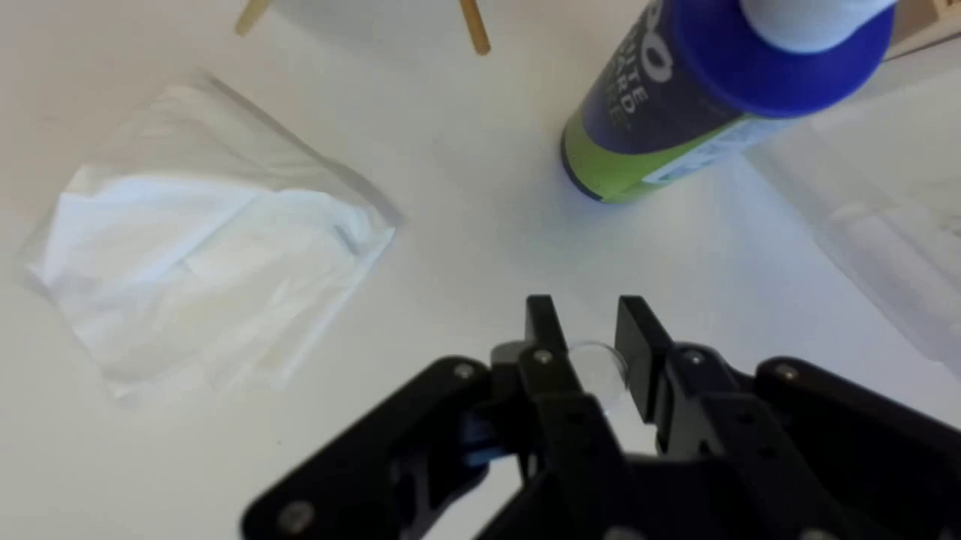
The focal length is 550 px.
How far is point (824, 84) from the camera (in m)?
0.12
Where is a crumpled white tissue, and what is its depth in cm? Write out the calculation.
Pixel: (218, 255)
Edge pixels: (105, 381), (288, 130)
Size in pixels = √((288 - 105)² + (381 - 130)²) = 311 px
True size ≈ 13.5 cm
Depth = focal length × true size / size in pixels = 550 × 13.5 / 311 = 23.9 cm
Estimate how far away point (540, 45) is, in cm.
26.1
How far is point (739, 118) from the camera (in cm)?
13.1
